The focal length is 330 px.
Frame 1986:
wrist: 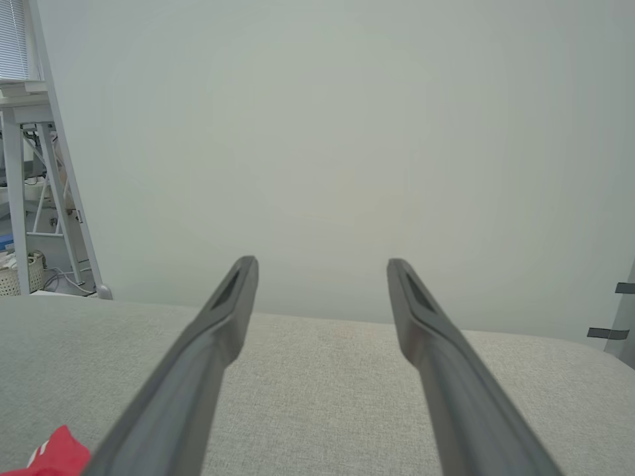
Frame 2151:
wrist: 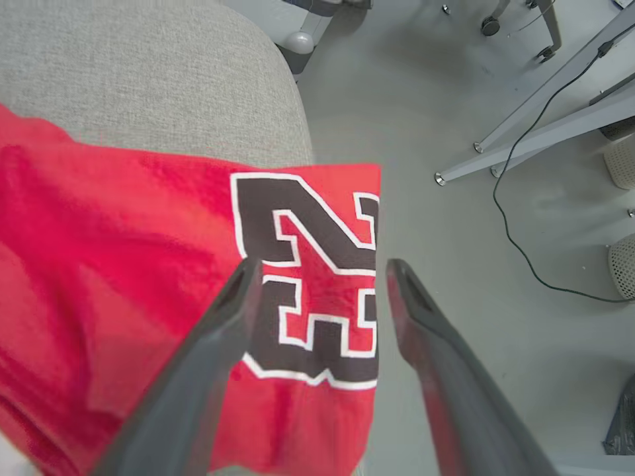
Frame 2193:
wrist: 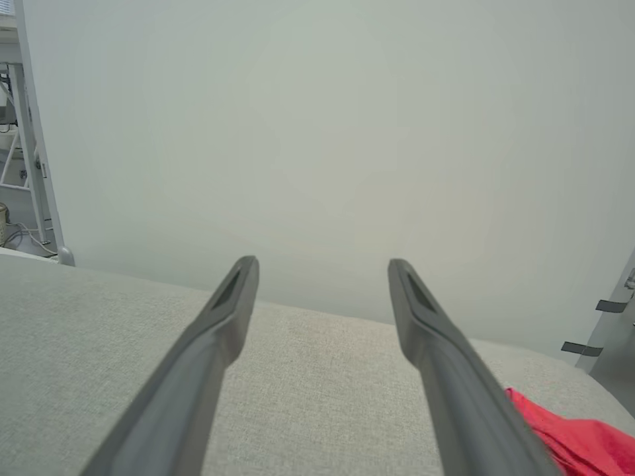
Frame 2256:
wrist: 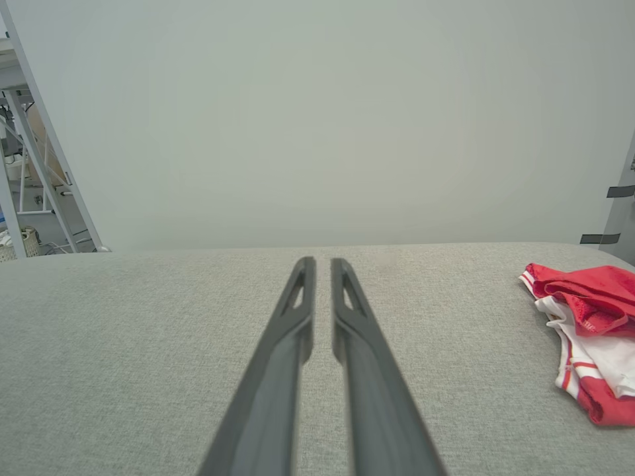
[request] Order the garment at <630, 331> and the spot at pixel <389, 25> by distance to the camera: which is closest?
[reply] For the garment at <630, 331> versus the spot at pixel <389, 25>, closer to the camera is the garment at <630, 331>.
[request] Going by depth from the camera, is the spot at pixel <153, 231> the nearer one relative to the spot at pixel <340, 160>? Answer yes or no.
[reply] no
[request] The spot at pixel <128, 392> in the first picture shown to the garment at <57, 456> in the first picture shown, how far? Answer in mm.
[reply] In the real scene, the spot at pixel <128, 392> in the first picture shown and the garment at <57, 456> in the first picture shown are separated by 96mm, point to point.
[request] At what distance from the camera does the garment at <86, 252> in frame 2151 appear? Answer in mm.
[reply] As far as I can tell, the garment at <86, 252> in frame 2151 is 150mm from the camera.
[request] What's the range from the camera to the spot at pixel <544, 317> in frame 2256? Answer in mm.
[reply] The spot at pixel <544, 317> in frame 2256 has a depth from the camera of 320mm.
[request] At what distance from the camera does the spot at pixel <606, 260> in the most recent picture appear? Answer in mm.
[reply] Relative to the camera, the spot at pixel <606, 260> in the most recent picture sits at a depth of 435mm.
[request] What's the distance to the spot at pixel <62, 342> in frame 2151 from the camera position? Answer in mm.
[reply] The camera is separated from the spot at pixel <62, 342> in frame 2151 by 138mm.
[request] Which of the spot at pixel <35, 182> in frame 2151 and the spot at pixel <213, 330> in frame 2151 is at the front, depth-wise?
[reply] Of the spot at pixel <35, 182> in frame 2151 and the spot at pixel <213, 330> in frame 2151, the one in front from the camera's view is the spot at pixel <213, 330> in frame 2151.
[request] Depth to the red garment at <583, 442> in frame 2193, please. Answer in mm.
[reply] From where the picture was taken, the red garment at <583, 442> in frame 2193 is about 247mm away.
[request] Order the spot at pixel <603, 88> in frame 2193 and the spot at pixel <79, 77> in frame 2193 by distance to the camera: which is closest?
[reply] Between the spot at pixel <603, 88> in frame 2193 and the spot at pixel <79, 77> in frame 2193, the one closer to the camera is the spot at pixel <603, 88> in frame 2193.
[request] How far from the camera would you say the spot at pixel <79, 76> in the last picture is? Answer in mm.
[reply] The camera sees the spot at pixel <79, 76> in the last picture at a depth of 681mm.
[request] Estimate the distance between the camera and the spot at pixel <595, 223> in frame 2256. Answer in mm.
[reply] The distance between the lens and the spot at pixel <595, 223> in frame 2256 is 604mm.
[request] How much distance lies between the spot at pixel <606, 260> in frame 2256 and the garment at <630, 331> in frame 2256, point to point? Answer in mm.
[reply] distance from the spot at pixel <606, 260> in frame 2256 to the garment at <630, 331> in frame 2256 is roughly 227mm
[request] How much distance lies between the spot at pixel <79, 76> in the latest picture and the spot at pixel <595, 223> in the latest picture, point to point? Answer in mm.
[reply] The segment joining the spot at pixel <79, 76> in the latest picture and the spot at pixel <595, 223> in the latest picture has a length of 1098mm.
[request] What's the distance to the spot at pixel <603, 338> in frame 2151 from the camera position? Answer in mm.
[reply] The depth of the spot at pixel <603, 338> in frame 2151 is 1119mm.
